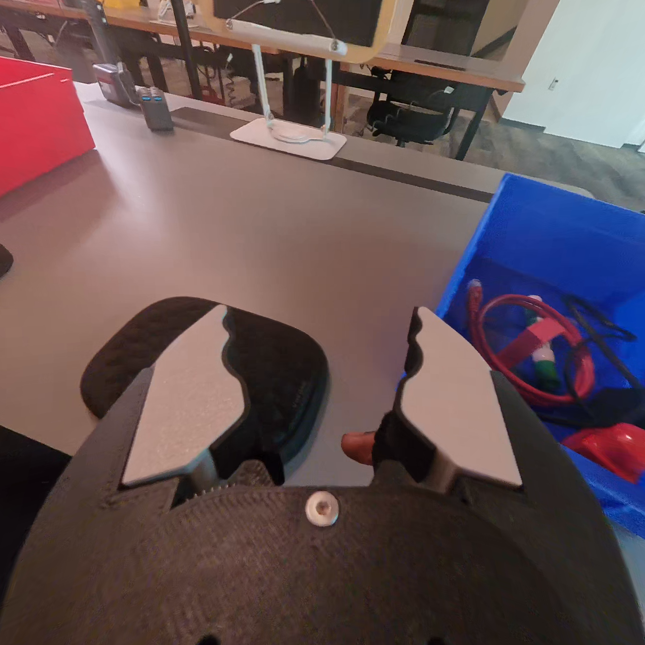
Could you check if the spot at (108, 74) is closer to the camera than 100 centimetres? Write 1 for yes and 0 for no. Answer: 1
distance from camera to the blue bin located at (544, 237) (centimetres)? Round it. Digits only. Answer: 33
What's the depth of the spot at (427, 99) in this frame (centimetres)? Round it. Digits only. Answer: 140
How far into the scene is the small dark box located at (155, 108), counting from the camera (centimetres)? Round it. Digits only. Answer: 52
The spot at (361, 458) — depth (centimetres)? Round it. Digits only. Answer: 19
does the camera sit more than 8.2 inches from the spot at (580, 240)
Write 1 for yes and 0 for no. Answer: 1
